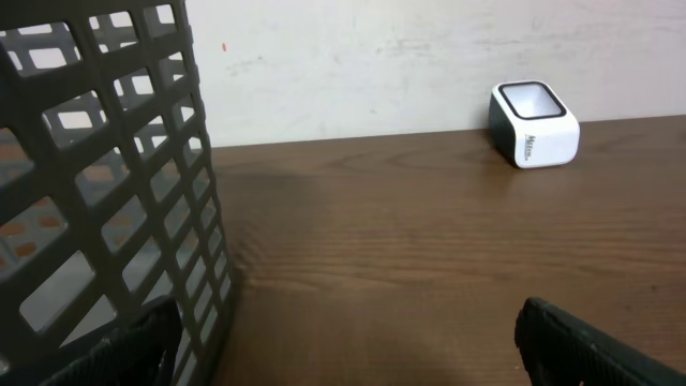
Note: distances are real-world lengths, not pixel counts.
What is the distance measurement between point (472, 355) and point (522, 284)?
9.2 cm

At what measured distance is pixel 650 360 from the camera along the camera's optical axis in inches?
2.43

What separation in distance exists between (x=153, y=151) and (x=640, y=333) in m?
0.351

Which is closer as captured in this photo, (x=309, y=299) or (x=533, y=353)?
(x=533, y=353)

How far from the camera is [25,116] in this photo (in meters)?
0.099

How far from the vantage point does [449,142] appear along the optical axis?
22.16 inches

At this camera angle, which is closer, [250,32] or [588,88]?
[250,32]

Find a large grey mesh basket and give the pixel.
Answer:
[107,193]

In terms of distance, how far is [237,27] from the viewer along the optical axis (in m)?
0.504

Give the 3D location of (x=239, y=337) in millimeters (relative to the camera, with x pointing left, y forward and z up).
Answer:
(86, 279, -115)

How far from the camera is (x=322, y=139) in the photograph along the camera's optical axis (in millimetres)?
600

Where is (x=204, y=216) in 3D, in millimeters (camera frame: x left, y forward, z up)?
(91, 222, -14)

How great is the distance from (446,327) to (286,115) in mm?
419

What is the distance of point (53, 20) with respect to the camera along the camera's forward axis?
109 mm

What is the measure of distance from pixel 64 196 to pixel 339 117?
19.27 inches

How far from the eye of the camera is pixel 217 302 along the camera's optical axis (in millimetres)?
243

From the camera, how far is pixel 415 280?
32.0 centimetres
